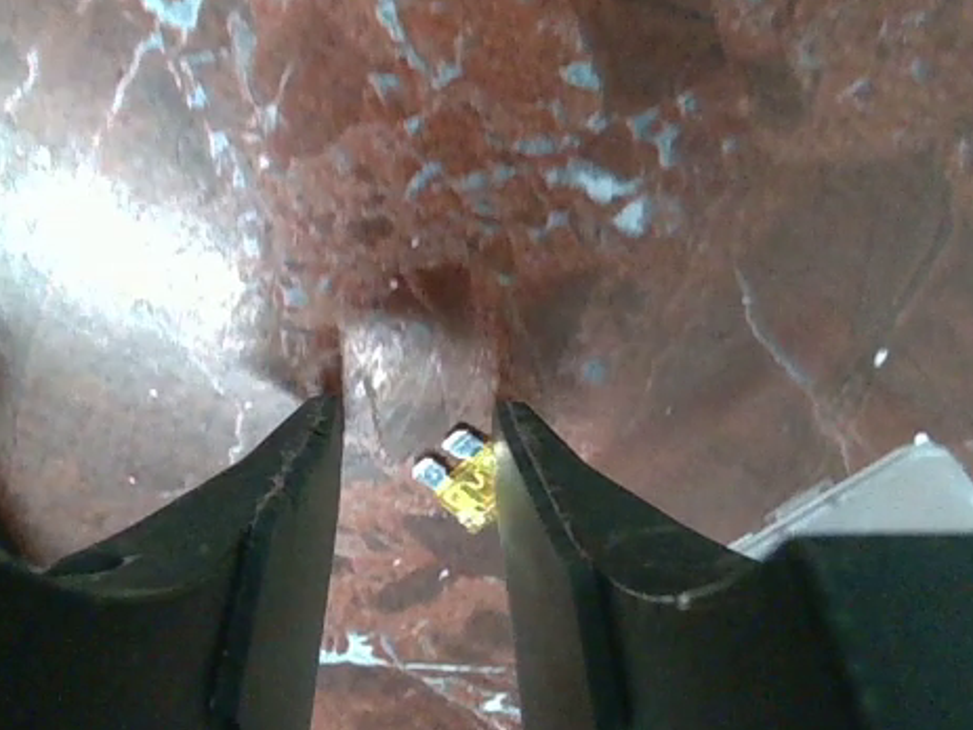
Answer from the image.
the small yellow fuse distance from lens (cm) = 15.9
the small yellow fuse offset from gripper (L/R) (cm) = 1.3 to the right
